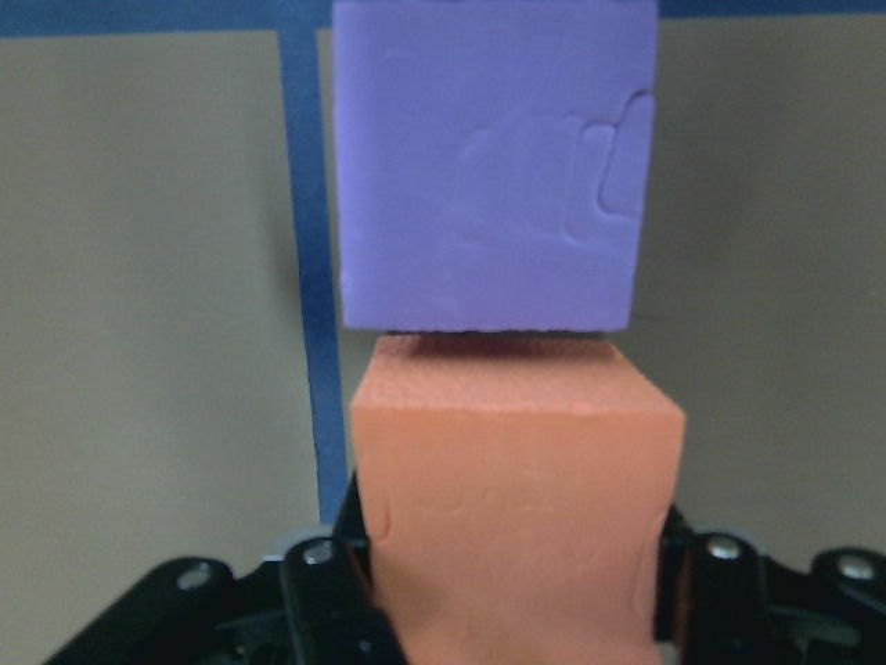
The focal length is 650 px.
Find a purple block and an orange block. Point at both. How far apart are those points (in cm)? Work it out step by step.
Purple block: pixel (490, 165), depth ≈ 11.7 cm
Orange block: pixel (514, 485), depth ≈ 11.8 cm
Difference across the image ≈ 5.8 cm
Depth difference = 11.8 - 11.7 = 0.1 cm
Straight-line distance = √(difference across the image² + depth difference²) = √(5.8² + 0.1²) = 5.8 cm
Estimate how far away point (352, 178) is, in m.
0.12
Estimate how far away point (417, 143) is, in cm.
11.6
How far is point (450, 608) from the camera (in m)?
0.12
